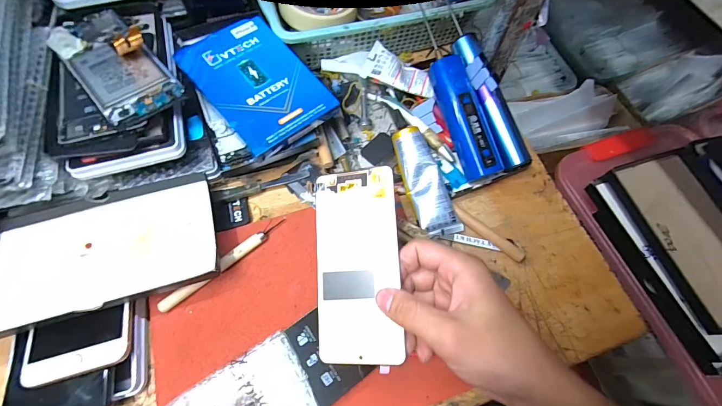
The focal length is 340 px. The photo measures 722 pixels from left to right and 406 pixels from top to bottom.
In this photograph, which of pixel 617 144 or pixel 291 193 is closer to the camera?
pixel 291 193

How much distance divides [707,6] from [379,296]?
28.1 centimetres

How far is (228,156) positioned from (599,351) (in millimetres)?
384

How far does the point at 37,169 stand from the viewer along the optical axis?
0.979 feet

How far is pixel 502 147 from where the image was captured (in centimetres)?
35.8

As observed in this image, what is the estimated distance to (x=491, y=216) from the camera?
1.179 feet

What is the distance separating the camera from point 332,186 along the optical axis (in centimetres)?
29.6

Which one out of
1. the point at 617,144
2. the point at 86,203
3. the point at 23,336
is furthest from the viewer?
the point at 617,144

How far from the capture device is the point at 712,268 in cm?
32.8

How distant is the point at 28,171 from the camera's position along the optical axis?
0.289 m

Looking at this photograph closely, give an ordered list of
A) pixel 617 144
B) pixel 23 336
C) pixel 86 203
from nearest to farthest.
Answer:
pixel 23 336 → pixel 86 203 → pixel 617 144

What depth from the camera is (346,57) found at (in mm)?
407

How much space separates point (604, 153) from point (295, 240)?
1.269 ft

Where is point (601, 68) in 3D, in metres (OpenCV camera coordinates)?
(0.401, -0.224, 0.568)

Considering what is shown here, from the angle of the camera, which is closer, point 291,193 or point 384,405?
point 384,405

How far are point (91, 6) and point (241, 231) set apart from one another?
0.279m

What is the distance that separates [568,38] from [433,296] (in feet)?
1.806

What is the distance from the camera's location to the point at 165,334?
303 millimetres

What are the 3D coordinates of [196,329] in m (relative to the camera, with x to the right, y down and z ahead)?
(-0.146, 0.112, 0.305)

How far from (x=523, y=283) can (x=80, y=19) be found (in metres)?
0.511

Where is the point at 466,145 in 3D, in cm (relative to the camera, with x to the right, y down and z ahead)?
(10.9, -6.0, 35.4)

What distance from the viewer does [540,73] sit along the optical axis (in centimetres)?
55.9

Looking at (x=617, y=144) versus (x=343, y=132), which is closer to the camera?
(x=343, y=132)
